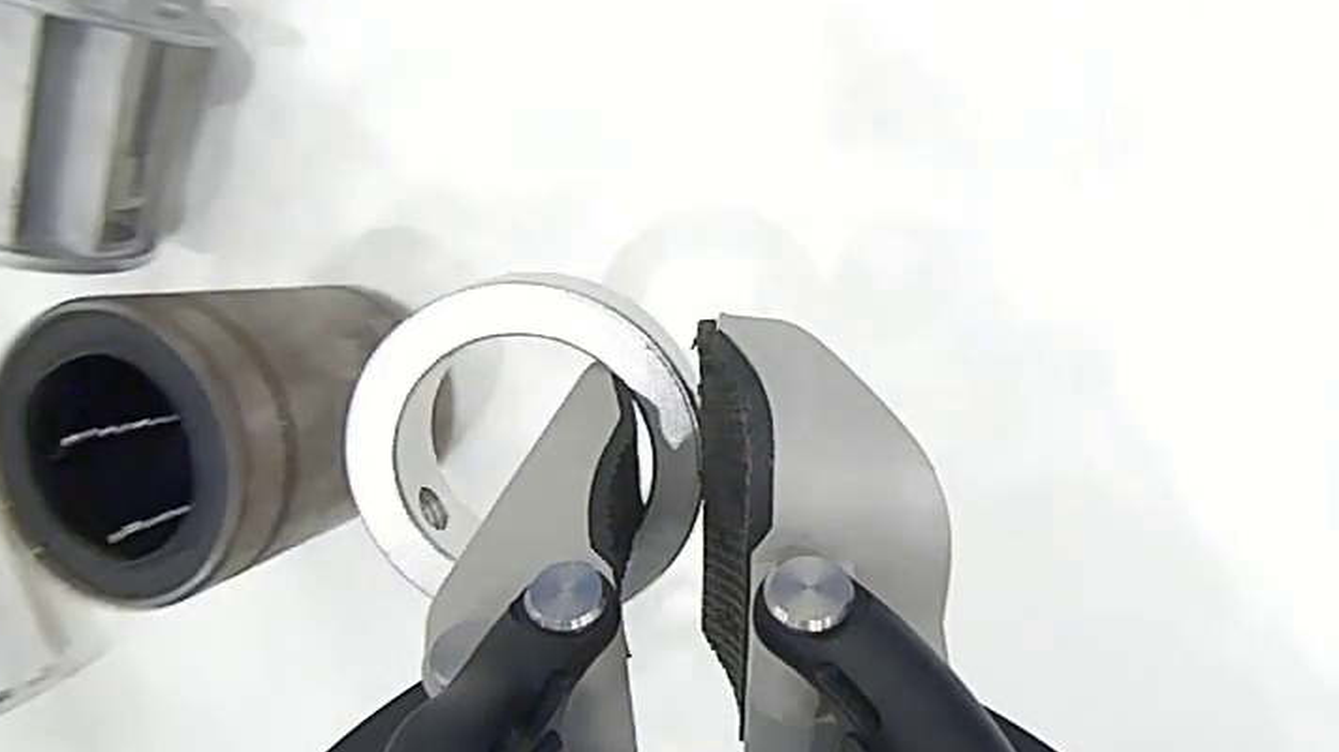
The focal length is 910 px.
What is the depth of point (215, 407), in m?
0.14
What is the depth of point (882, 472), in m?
0.10
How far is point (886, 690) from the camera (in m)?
0.08
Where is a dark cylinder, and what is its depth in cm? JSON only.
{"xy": [157, 452], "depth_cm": 16.9}
